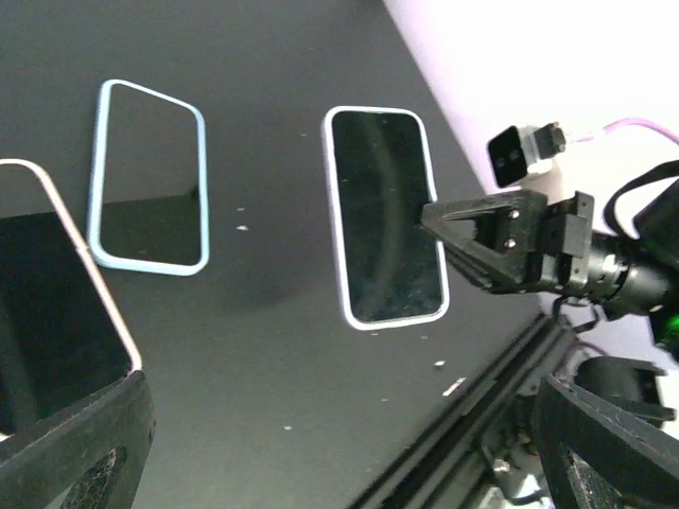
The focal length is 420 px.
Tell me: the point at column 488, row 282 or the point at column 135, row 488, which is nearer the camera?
The point at column 135, row 488

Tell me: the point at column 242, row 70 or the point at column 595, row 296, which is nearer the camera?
The point at column 595, row 296

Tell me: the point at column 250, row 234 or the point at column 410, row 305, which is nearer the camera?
The point at column 410, row 305

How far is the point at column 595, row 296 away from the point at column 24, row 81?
42.4 centimeters

